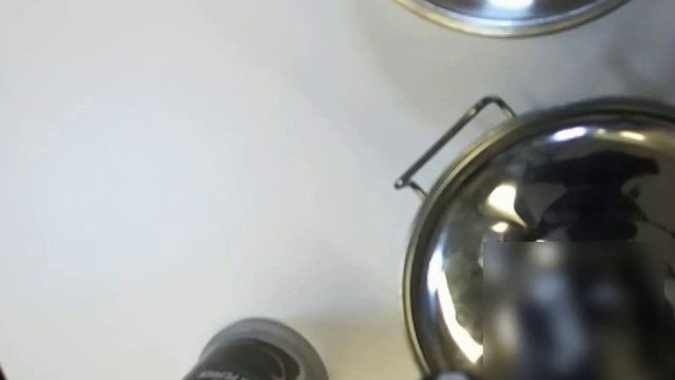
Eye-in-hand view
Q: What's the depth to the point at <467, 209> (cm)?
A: 17.8 centimetres.
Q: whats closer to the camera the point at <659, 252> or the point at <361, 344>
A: The point at <659, 252>.
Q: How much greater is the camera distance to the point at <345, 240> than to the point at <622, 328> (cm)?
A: 10.2 centimetres.
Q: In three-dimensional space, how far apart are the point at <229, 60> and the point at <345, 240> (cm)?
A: 6.4 centimetres.
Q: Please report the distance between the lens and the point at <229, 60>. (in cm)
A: 24.6 centimetres.
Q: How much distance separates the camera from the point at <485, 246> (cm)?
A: 17.7 centimetres.
